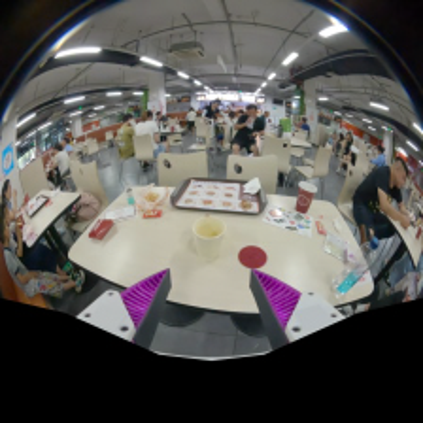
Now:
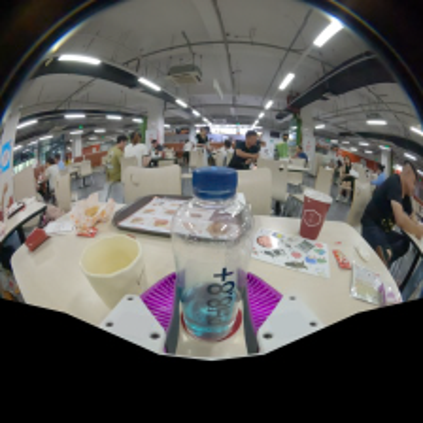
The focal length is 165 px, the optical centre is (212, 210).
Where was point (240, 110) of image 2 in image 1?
[242, 79]
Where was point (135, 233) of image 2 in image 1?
[191, 210]
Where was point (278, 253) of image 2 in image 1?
[281, 221]
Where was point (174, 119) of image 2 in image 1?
[175, 89]
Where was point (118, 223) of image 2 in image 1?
[175, 204]
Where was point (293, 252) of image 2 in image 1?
[290, 220]
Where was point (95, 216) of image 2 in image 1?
[156, 200]
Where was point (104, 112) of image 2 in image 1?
[103, 90]
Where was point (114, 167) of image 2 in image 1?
[125, 144]
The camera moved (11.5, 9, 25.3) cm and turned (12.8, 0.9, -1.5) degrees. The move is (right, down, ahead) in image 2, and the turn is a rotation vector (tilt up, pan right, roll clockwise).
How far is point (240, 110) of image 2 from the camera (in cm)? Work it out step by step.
In image 1: (242, 79)
Lens distortion: too large to triangulate
Estimated depth ≈ 649.5 cm
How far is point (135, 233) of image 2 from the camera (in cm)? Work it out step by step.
In image 1: (191, 210)
Lens distortion: too large to triangulate
Estimated depth ≈ 42.2 cm
